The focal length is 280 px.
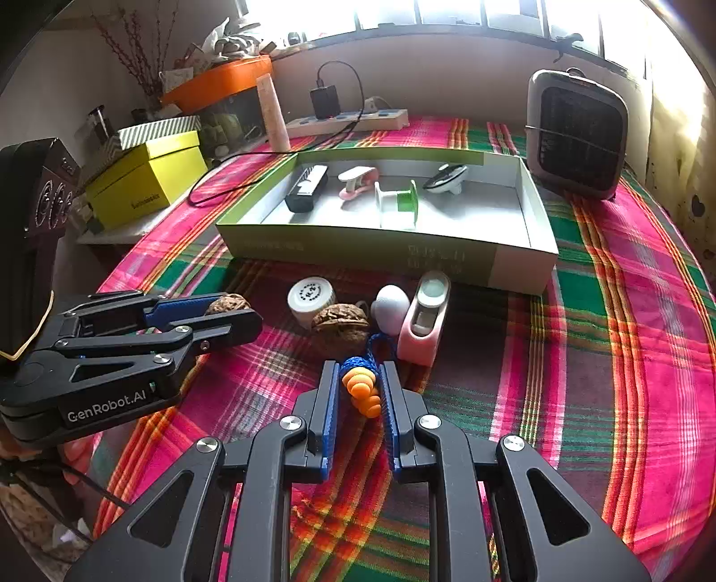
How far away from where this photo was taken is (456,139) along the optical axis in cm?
34.4

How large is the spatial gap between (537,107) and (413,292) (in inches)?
9.39

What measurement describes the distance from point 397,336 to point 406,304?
0.057 feet

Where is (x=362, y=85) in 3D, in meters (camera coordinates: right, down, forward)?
(0.015, -0.487, 0.485)

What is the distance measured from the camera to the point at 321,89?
1.314 ft

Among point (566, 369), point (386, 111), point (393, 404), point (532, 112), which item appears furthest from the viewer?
point (386, 111)

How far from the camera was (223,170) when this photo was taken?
16.54 inches

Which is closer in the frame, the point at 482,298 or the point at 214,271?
the point at 482,298

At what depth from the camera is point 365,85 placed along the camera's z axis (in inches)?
19.04

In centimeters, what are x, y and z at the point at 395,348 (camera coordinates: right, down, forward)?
(2.1, 2.5, 14.1)

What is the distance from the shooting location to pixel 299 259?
195mm

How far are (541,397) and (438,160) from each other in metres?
0.225

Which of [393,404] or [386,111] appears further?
[386,111]

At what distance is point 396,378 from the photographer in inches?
4.12

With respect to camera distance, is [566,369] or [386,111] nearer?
[566,369]

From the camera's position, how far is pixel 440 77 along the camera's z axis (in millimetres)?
417

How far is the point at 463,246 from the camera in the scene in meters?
0.138

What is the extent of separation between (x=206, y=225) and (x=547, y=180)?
0.391 meters

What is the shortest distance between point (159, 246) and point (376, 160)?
284 millimetres

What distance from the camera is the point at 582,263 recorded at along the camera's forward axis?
0.505 ft

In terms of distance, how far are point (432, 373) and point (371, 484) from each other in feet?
0.200

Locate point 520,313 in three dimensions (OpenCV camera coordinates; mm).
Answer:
(96, 8, 140)

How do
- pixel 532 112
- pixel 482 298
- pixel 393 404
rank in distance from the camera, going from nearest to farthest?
pixel 393 404 → pixel 482 298 → pixel 532 112
